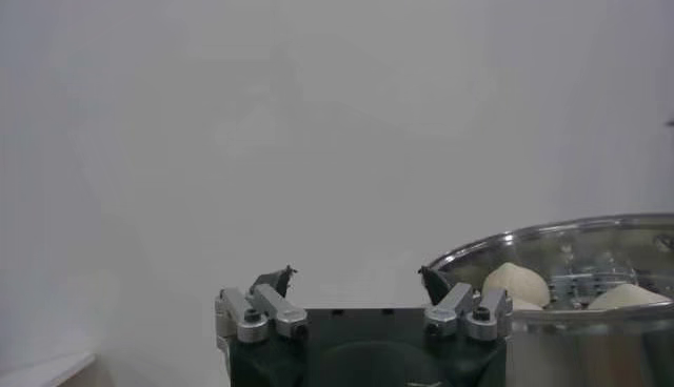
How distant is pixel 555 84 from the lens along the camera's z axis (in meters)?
0.67

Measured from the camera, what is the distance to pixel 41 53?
64.1cm

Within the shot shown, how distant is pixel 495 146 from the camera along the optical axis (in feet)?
2.20

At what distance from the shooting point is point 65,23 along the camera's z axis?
639mm

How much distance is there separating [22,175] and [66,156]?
0.09 m

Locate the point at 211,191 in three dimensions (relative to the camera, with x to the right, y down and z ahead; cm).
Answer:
(-24.8, -0.6, 67.2)

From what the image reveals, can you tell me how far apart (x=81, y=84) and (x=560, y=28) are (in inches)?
36.38

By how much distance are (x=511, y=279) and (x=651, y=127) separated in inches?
21.59

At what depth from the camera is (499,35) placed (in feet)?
2.17

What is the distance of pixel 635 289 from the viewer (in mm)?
287

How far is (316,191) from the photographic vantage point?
2.218ft

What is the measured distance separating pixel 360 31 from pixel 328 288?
1.650 ft

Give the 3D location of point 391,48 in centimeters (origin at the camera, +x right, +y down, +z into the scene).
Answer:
(10.0, -27.9, 66.0)

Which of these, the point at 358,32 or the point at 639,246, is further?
the point at 358,32

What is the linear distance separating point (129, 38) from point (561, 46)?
2.718 ft

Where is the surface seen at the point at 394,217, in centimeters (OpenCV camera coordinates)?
(10.9, 4.4, 68.1)

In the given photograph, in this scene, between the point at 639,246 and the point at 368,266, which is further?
the point at 368,266

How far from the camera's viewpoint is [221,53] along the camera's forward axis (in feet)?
2.15

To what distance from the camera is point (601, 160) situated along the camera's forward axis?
678 millimetres

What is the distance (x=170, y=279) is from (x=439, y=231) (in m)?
0.54
